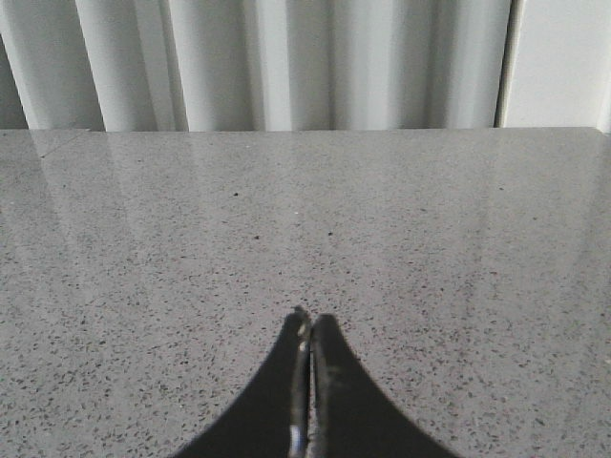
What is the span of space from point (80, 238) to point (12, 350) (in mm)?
132

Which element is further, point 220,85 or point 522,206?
point 220,85

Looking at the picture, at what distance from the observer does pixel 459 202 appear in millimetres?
419

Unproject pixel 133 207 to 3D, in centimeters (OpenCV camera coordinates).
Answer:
(-16.4, -1.0, 43.7)

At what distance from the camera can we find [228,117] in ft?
2.124

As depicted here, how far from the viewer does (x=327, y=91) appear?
2.053ft

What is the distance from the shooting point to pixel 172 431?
0.218 metres

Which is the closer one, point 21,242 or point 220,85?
point 21,242

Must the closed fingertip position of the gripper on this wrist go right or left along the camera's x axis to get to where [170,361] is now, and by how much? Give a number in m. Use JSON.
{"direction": "left", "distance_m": 0.077}

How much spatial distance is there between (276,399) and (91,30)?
2.149 feet

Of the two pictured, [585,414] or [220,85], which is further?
[220,85]

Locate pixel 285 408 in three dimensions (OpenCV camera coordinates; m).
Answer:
(-0.004, 0.030, 0.074)

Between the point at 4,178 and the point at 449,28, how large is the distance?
537 millimetres

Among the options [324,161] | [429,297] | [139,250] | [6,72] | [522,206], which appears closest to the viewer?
[429,297]

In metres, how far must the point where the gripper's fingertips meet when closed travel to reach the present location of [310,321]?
0.150

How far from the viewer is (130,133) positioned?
645 millimetres

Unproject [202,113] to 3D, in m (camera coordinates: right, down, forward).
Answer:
(-0.145, -0.144, 0.638)

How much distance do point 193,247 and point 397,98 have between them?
363 millimetres

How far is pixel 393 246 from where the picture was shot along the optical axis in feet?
1.171

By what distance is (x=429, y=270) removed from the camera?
326 millimetres

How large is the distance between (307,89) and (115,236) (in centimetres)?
33.0

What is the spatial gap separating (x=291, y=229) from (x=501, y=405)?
211 mm

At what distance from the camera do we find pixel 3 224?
413 millimetres

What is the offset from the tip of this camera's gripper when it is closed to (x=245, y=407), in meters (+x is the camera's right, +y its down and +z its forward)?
(-0.011, -0.002, -0.042)

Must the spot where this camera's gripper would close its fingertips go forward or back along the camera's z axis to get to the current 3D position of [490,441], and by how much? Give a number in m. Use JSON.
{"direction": "forward", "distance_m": 0.090}

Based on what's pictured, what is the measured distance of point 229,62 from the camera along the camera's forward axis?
0.614 metres

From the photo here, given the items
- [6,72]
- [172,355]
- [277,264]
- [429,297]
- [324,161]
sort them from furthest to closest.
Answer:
1. [6,72]
2. [324,161]
3. [277,264]
4. [429,297]
5. [172,355]
